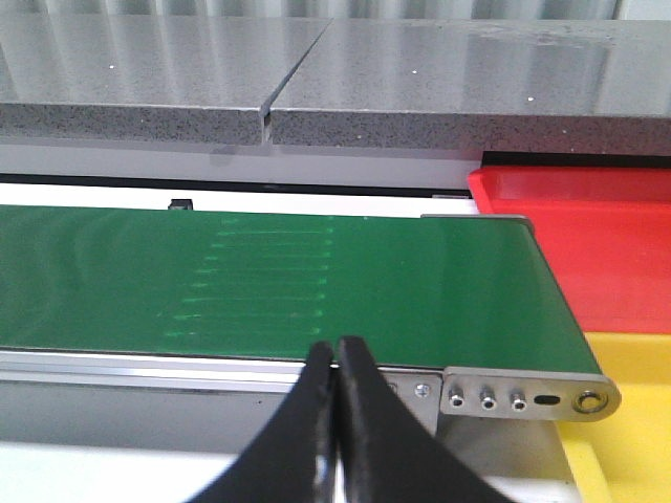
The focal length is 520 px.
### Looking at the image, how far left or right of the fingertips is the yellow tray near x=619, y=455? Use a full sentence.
The horizontal offset in the image from the tool tip to the yellow tray near x=619, y=455 is 6.0 in to the right.

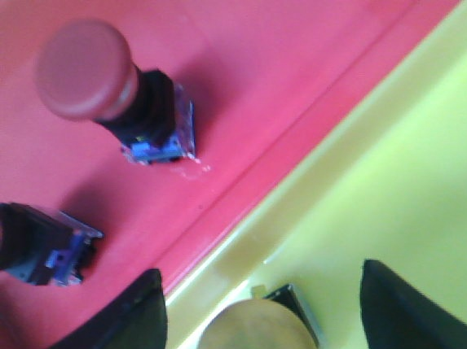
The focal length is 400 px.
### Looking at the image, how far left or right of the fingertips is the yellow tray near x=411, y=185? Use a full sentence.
The horizontal offset in the image from the tool tip to the yellow tray near x=411, y=185 is 2.8 in to the right.

